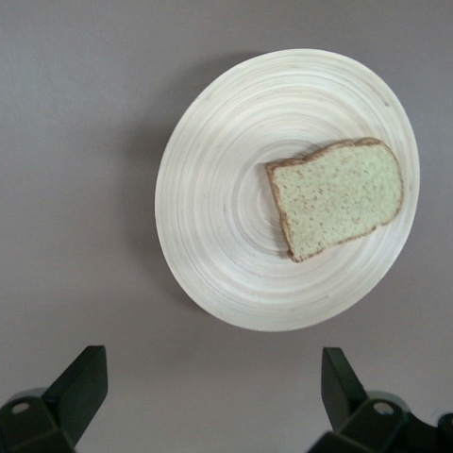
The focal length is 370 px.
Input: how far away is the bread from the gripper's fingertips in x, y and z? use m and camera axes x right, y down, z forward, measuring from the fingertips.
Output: (0.125, -0.104, 0.242)
